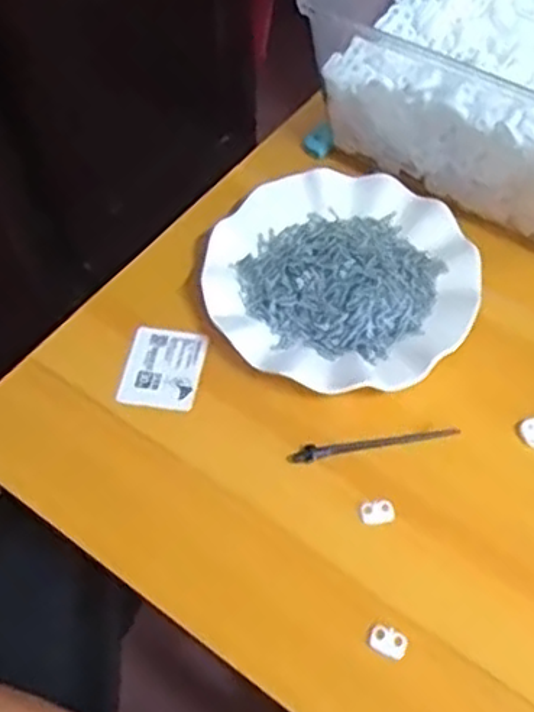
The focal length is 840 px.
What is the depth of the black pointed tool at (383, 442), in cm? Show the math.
Opposite edges: (288, 460), (457, 428)
Physical size across the line of sight ~ 10.5 cm
Apparent size = sqrt((457 - 288)**2 + (460 - 428)**2) = 172 px
Depth = focal length * physical size / apparent size = 840 * 10.5 / 172 = 51.3 cm
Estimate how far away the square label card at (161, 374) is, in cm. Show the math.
Opposite edges: (171, 330), (152, 408)
Physical size across the line of sight ~ 5.3 cm
Apparent size = sqrt((171 - 152)**2 + (408 - 330)**2) = 80 px
Depth = focal length * physical size / apparent size = 840 * 5.3 / 80 = 55.6 cm
